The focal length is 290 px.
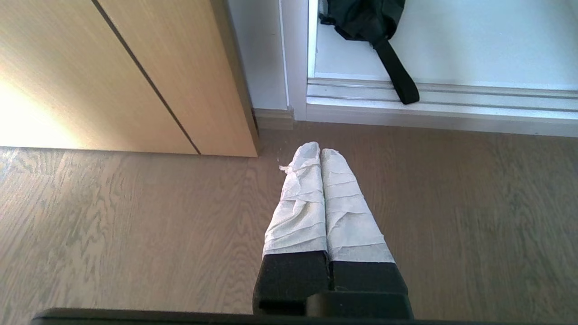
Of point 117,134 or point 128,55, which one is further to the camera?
point 117,134

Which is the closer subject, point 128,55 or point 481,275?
point 128,55

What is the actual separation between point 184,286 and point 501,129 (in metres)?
0.94

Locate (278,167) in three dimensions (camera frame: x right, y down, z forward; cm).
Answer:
(-3.2, 0.2, 79.9)

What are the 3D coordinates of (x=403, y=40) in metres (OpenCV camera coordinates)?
(0.342, -0.380, 0.877)

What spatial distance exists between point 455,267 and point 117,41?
0.81 m

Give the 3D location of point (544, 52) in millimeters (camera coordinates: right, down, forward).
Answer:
(738, -331, 840)

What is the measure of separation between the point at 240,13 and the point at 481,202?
719 millimetres

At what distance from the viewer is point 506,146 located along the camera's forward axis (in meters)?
0.81

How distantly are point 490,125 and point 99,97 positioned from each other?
3.174ft

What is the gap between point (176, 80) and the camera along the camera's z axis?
0.52 m

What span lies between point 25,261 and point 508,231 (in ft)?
3.90

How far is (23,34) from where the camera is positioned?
43.9 cm

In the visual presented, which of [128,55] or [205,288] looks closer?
[128,55]

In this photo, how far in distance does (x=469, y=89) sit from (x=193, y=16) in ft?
2.46

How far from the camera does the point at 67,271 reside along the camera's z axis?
0.69 metres

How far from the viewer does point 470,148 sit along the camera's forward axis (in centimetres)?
80.8

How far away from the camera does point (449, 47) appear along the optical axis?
2.828ft

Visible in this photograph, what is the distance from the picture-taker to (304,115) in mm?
843

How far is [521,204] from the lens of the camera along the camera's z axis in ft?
2.41

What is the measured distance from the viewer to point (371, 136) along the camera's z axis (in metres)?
0.83
